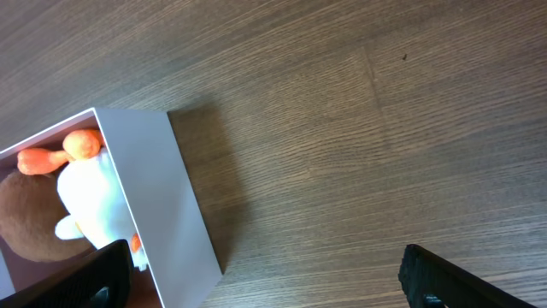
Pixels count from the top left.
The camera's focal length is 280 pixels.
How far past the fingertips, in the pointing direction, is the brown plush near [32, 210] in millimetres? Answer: 142
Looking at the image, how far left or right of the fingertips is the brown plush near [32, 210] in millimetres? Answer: 228 to the left
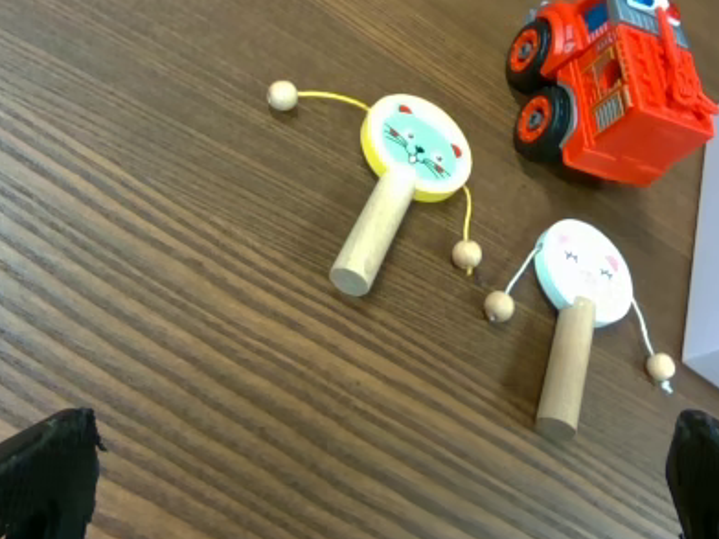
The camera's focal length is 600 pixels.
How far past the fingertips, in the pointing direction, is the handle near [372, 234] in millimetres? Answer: 120
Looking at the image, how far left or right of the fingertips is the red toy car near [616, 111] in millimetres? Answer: 94 to the right
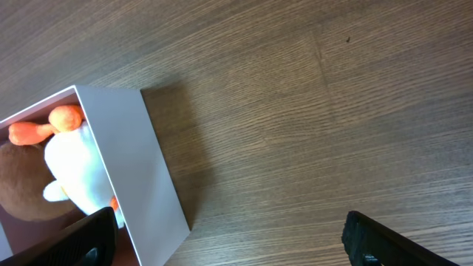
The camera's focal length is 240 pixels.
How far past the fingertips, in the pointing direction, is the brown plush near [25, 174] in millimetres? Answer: 144
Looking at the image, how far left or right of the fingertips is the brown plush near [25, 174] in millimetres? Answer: 230 to the left
